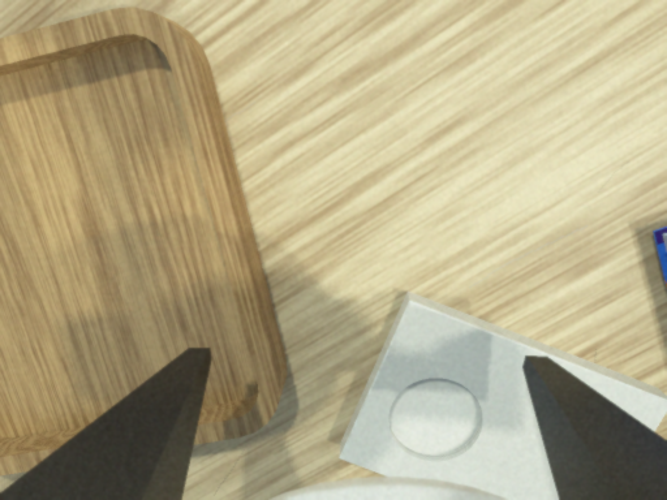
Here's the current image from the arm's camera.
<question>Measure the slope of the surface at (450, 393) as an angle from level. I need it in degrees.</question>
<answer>approx. 0°</answer>
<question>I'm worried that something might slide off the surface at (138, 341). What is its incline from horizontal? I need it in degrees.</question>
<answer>approx. 0°</answer>
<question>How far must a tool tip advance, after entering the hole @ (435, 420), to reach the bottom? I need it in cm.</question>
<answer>approx. 0.4 centimetres</answer>
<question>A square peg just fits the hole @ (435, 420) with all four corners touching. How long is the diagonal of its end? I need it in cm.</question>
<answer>approx. 3.0 centimetres</answer>
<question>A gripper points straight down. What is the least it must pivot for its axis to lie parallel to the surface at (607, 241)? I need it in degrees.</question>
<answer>approx. 90°</answer>
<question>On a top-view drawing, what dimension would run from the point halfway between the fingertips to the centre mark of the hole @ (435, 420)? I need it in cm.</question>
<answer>approx. 3.8 centimetres</answer>
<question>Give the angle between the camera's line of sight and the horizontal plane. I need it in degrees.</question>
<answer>approx. 75°</answer>
